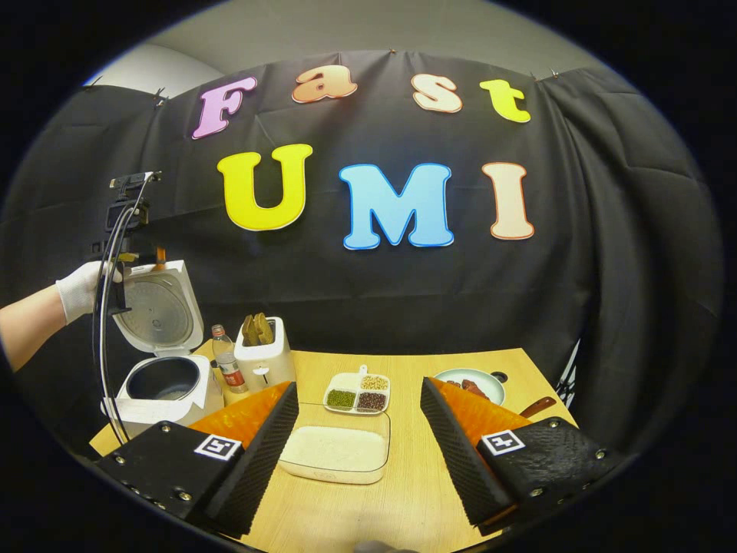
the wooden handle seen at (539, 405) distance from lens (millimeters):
256
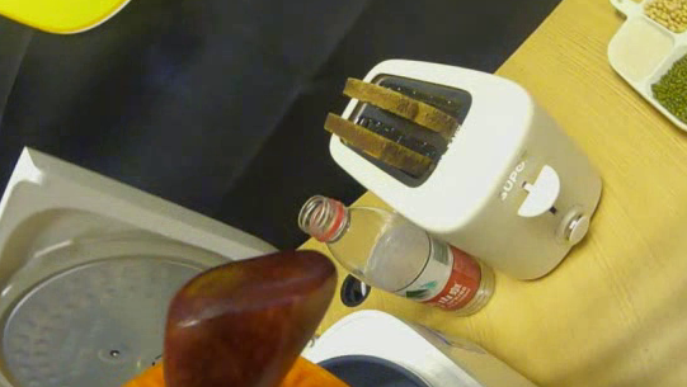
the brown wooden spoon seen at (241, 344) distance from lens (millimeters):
68
